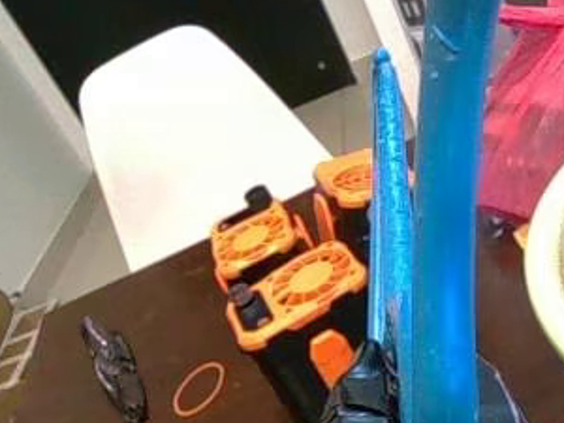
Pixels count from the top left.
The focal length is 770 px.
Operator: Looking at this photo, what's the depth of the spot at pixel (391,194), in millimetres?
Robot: 128
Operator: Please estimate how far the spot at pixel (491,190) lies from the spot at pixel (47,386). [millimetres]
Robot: 402
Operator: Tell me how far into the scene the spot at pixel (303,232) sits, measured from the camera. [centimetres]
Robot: 52.4
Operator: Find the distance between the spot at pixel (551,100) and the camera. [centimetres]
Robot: 47.4
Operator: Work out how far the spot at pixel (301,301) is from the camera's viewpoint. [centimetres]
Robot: 42.4
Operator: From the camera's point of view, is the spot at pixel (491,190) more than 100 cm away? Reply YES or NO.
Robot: NO
